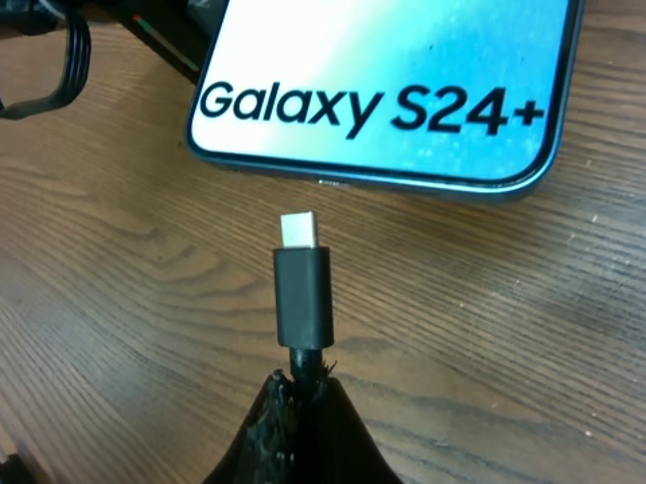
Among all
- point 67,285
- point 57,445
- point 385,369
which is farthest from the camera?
point 67,285

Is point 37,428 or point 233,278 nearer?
point 233,278

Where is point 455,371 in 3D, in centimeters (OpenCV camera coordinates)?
(5.6, 5.5, 18.6)

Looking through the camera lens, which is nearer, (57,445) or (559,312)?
(559,312)

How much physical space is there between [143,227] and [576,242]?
0.859 feet

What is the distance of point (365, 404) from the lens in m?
0.203

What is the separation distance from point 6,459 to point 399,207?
0.360 m

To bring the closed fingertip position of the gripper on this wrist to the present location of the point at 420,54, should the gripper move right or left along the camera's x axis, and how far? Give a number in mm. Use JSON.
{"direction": "right", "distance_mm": 20}

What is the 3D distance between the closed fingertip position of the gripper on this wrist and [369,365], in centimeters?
11.5

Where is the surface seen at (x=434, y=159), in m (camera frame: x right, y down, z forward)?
(0.019, -0.014, 0.075)

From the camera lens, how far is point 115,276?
0.310 m

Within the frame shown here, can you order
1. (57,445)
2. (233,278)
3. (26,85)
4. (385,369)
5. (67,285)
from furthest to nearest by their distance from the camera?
1. (26,85)
2. (67,285)
3. (57,445)
4. (233,278)
5. (385,369)

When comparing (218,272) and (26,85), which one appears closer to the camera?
(218,272)

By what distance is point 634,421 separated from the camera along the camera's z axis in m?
0.154

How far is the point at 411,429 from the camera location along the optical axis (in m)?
0.191

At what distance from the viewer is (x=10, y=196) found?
1.347 ft

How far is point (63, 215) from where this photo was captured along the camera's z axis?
35.8cm

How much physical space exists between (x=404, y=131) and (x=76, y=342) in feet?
1.066

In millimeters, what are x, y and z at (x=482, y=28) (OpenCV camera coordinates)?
(28, -38, 77)

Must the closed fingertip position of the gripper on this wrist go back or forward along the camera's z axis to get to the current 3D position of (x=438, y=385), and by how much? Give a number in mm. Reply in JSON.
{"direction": "forward", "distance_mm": 94}

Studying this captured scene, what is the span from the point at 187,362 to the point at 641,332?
0.225m

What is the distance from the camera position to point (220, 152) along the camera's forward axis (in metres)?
0.092

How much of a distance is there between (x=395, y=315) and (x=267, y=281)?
0.251 ft

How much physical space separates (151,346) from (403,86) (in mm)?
253

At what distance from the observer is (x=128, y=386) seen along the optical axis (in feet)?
0.926

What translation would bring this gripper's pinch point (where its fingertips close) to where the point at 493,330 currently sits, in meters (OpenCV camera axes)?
(0.072, 0.002, 0.087)

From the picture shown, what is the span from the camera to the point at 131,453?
270mm
